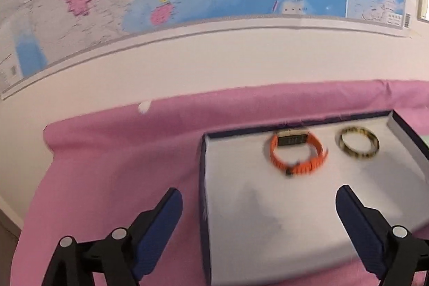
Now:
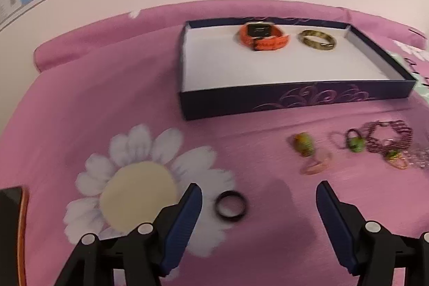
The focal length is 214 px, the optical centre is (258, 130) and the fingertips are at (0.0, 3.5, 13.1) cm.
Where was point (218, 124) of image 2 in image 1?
out of view
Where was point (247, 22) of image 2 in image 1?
[279, 131]
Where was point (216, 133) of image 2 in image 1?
out of view
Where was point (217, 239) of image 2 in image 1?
out of view
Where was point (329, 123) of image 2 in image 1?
[365, 283]
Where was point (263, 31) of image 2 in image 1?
[298, 142]
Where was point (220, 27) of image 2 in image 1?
[246, 135]
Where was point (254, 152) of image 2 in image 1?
out of view
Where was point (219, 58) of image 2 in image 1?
[246, 195]
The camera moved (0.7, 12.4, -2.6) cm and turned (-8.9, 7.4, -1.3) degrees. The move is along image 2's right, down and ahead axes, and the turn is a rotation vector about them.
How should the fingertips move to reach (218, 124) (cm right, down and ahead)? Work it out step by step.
Match in image 1: out of view, so can't triangulate
Estimated depth ≈ 18.4 cm
Right of the camera = (x − centre x) × depth ÷ focal length = (218 − 258) × 18.4 ÷ 214 = -3.4 cm
Down from the camera = (y − centre y) × depth ÷ focal length = (124 − 130) × 18.4 ÷ 214 = -0.5 cm
Offset = (right, down, depth) − fingertips = (-3.4, -0.5, 18.4) − (0.0, 3.5, 13.1) = (-3.4, -4.0, 5.3) cm
Between the fingers? no
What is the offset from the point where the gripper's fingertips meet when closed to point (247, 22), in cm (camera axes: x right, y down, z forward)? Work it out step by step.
Match in image 1: (279, 131)
Lens distortion: too large to triangulate
Estimated depth ≈ 30.1 cm
Right of the camera ≈ -1.7 cm
Down from the camera ≈ -16.8 cm
Offset = (right, down, depth) − fingertips = (-1.7, -16.8, 30.1) − (0.0, 3.5, 13.1) = (-1.7, -20.3, 17.0) cm
Between the fingers? no
